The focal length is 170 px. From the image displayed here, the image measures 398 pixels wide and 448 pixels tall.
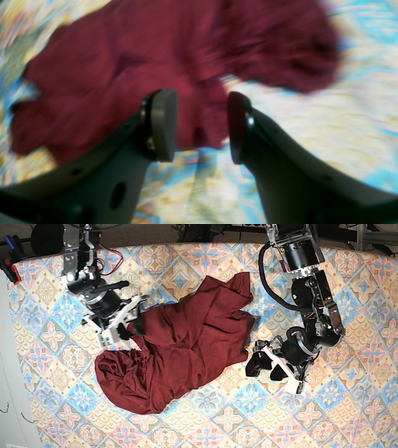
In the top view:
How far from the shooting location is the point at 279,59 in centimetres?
20.3

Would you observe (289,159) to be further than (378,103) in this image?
No

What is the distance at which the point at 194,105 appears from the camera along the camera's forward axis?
0.632 feet

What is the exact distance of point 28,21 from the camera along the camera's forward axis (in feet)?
0.951

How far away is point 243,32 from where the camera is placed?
0.211 m

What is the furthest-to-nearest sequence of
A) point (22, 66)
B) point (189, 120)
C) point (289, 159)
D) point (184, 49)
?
point (22, 66), point (184, 49), point (189, 120), point (289, 159)

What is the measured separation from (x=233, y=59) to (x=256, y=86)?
4.5 cm

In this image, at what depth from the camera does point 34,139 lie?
0.718 ft

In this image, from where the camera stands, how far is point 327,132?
19.8 centimetres

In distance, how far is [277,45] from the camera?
8.08 inches

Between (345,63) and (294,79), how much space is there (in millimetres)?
80

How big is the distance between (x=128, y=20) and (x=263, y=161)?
0.249m

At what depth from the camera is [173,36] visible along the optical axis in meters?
0.227

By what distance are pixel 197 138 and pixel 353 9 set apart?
282mm

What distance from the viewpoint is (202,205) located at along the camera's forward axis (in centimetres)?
19.4

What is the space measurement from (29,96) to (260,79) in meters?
0.333

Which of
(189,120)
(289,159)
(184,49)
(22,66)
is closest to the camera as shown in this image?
(289,159)

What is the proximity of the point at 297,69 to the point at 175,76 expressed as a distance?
14.4cm

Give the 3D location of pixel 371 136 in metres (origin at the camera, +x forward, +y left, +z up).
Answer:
(0.191, -0.196, -0.027)

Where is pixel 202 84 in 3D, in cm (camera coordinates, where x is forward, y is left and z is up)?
(20.1, -0.3, 3.4)

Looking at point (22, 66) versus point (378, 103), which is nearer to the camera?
point (378, 103)

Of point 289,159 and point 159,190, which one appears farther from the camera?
point 159,190

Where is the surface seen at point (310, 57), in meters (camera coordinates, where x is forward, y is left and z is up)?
(0.196, -0.129, 0.064)
